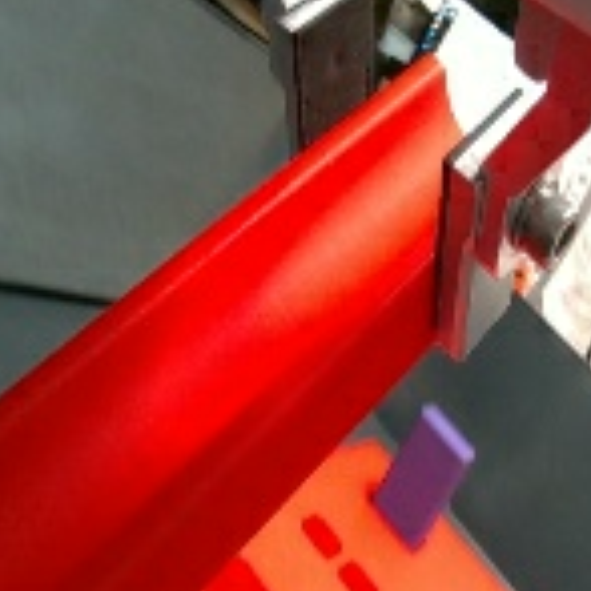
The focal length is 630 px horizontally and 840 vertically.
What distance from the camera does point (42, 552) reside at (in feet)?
0.349

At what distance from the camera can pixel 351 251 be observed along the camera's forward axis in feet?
0.436

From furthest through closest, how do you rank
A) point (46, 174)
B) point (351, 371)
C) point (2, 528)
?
1. point (46, 174)
2. point (351, 371)
3. point (2, 528)

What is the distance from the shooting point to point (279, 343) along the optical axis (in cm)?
12.4

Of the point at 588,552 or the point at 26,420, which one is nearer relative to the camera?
the point at 26,420

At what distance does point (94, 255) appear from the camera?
43.3cm

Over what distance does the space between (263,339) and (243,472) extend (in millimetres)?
20

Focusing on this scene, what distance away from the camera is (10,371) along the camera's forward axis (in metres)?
0.340

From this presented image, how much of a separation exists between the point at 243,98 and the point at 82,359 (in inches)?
19.48

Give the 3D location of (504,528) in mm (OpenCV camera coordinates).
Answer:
(176, 148, 504)

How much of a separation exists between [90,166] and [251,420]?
355 mm

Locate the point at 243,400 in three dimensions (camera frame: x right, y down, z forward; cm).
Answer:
(-1.0, 1.5, 11.9)

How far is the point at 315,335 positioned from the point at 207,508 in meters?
0.033

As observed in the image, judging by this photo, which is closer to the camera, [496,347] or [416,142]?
[416,142]

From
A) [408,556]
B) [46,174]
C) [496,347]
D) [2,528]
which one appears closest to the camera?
[2,528]

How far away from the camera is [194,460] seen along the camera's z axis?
0.378ft

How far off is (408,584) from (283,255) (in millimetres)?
220

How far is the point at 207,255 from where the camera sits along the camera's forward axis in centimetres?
12.5

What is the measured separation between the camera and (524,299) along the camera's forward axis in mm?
537

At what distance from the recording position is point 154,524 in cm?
11.2

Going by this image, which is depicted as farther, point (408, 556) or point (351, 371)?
point (408, 556)

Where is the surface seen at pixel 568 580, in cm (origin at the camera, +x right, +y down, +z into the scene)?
(22.0, 17.2, 47.2)

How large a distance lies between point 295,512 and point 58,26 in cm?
29.7
